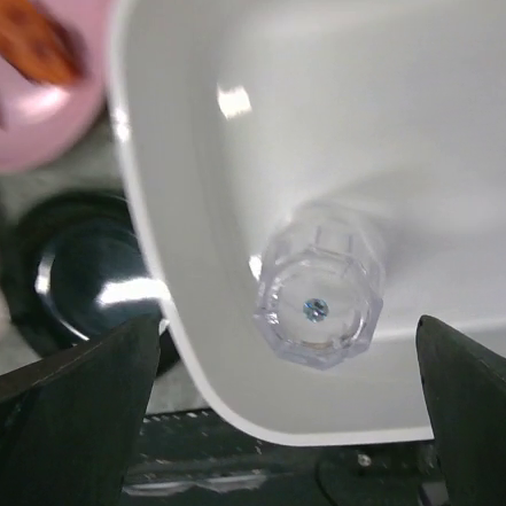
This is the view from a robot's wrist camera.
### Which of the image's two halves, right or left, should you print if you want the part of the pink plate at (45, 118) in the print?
Left.

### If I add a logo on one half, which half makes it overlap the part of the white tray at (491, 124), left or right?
Right.

